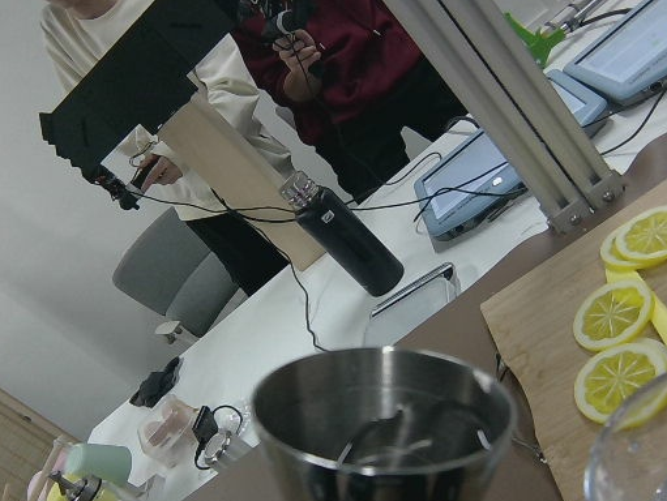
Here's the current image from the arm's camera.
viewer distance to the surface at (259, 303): 1308 mm
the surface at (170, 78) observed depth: 1076 mm
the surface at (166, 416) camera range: 1052 mm
